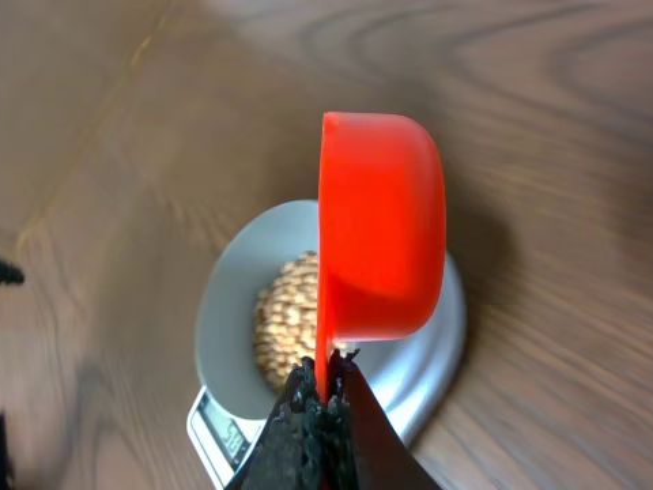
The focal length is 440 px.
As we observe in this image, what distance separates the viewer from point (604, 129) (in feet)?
0.81

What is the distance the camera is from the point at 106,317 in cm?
51.9

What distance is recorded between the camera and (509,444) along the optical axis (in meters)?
0.22

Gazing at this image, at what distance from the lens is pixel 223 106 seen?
21.33 inches

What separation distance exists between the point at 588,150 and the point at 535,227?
2.03 inches

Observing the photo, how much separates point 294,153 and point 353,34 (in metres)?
0.13

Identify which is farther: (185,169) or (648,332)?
(185,169)

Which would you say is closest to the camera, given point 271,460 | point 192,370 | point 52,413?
point 271,460

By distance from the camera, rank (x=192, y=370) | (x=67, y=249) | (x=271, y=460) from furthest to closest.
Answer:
(x=67, y=249)
(x=192, y=370)
(x=271, y=460)

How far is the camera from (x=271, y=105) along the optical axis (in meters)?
0.47

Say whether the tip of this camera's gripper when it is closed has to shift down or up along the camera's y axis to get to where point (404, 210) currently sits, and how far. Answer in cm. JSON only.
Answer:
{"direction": "up", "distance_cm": 4.1}

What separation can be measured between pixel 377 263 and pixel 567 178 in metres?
0.21

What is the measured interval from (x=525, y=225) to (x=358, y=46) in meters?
0.25

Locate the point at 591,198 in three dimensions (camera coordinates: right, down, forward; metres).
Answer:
(0.141, -0.025, 0.237)

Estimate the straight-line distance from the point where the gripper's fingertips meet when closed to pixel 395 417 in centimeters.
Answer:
15.2

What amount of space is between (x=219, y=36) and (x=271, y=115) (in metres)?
0.26

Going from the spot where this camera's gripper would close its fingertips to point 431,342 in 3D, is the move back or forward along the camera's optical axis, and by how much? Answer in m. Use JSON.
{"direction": "forward", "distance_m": 0.132}

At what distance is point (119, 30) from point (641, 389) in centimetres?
94.2

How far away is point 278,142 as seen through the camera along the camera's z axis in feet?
1.44

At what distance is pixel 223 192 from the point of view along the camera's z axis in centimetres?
46.5

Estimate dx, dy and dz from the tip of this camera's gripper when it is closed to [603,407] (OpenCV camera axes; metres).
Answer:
(0.127, 0.039, 0.105)

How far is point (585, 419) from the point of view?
20.2 centimetres

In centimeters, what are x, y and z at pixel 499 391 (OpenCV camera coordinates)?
(8.9, 7.5, 22.8)

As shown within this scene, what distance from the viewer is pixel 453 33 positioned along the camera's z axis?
0.35 metres

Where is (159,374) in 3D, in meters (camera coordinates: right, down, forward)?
(-0.158, 0.123, 0.412)

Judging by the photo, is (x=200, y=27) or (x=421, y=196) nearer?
(x=421, y=196)

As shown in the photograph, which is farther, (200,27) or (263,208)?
(200,27)
